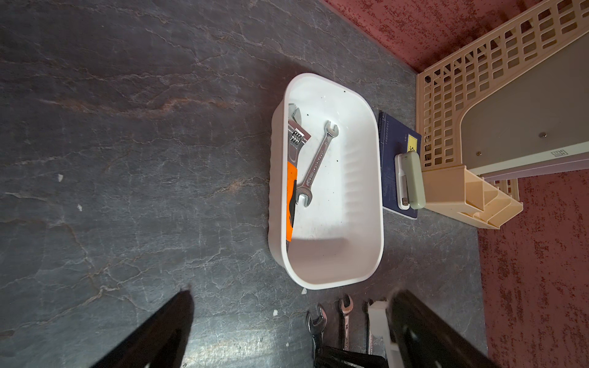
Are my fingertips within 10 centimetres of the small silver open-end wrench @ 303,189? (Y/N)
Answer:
N
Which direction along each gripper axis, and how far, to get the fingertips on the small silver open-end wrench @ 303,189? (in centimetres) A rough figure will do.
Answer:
2 centimetres to the right, 6 centimetres down and 21 centimetres forward
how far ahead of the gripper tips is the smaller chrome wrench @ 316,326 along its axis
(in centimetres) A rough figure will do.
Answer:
12 centimetres
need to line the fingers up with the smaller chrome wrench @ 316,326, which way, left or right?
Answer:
right
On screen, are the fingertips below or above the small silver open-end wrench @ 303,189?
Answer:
below
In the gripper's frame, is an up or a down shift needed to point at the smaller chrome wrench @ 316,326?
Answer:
down
